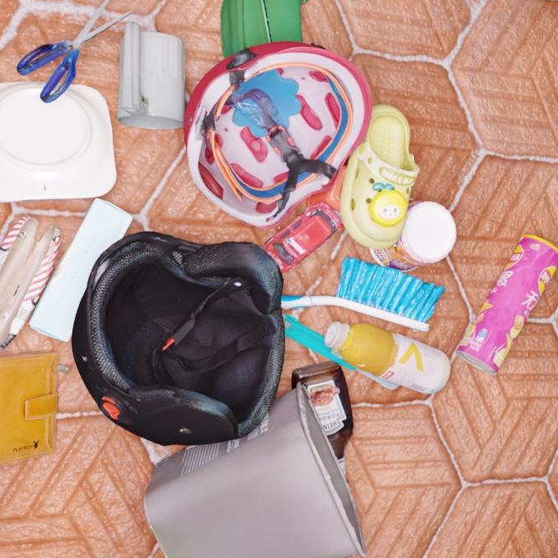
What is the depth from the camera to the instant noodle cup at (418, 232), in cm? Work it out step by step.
Opposite edges: (437, 202), (381, 265)
Physical span parallel to the image plane ~ 11.8 cm
Apparent span = sqrt((437 - 381)**2 + (265 - 202)**2) = 84 px
Focal length ~ 770 px
Distance from the camera = focal length * physical span / apparent span = 770 * 11.8 / 84 = 108.2 cm
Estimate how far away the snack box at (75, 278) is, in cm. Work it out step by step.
Opposite edges: (115, 205), (46, 336)
Physical span parallel to the image plane ~ 18.0 cm
Apparent span = sqrt((115 - 46)**2 + (336 - 205)**2) = 148 px
Distance from the camera = focal length * physical span / apparent span = 770 * 18.0 / 148 = 93.6 cm
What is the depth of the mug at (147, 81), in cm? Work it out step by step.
Opposite edges: (154, 31), (150, 128)
Physical span parallel to the image plane ~ 11.9 cm
Apparent span = sqrt((154 - 150)**2 + (128 - 31)**2) = 97 px
Distance from the camera = focal length * physical span / apparent span = 770 * 11.9 / 97 = 94.5 cm
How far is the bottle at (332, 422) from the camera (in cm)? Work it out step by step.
Opposite edges: (292, 377), (345, 469)
Physical span parallel to the image plane ~ 14.9 cm
Apparent span = sqrt((345 - 292)**2 + (469 - 377)**2) = 106 px
Distance from the camera = focal length * physical span / apparent span = 770 * 14.9 / 106 = 108.2 cm
